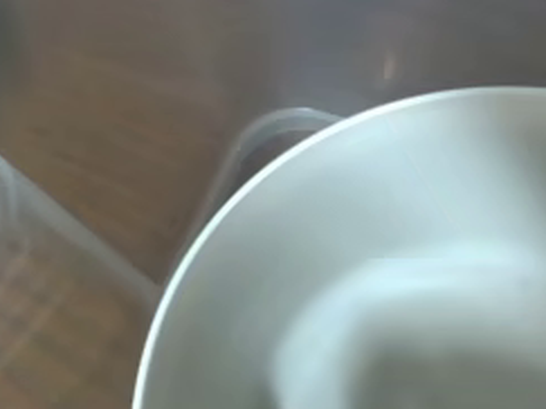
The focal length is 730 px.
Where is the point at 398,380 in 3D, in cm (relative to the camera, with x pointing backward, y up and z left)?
(-15.3, -3.7, -2.6)

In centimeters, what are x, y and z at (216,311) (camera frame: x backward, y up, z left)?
(-13.6, -2.0, 1.1)

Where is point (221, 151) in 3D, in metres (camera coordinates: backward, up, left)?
(-0.228, 0.016, 0.016)

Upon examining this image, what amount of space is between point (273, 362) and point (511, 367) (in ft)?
0.160

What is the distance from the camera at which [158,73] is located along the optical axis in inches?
9.69

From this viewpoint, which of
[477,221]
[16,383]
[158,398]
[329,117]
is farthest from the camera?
[329,117]

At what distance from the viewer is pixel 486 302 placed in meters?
0.151

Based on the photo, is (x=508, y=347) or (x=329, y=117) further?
(x=329, y=117)

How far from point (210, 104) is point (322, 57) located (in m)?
0.040

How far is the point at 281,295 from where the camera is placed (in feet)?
0.480

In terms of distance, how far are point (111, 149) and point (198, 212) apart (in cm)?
3.9

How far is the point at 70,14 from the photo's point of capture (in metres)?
0.264

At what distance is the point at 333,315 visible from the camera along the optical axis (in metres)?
0.153

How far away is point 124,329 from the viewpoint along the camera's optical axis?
0.205 meters

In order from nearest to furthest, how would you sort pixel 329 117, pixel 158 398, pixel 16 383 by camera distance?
pixel 158 398 → pixel 16 383 → pixel 329 117

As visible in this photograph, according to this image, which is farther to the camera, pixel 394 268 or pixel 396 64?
pixel 396 64

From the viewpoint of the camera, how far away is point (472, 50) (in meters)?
0.234

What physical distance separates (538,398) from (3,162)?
0.176 metres

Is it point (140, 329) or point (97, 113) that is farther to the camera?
point (97, 113)

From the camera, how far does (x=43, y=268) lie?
0.217 m

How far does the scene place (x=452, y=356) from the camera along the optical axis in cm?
15.2

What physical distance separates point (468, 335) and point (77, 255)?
0.120 m

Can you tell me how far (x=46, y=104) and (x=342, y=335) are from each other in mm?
144
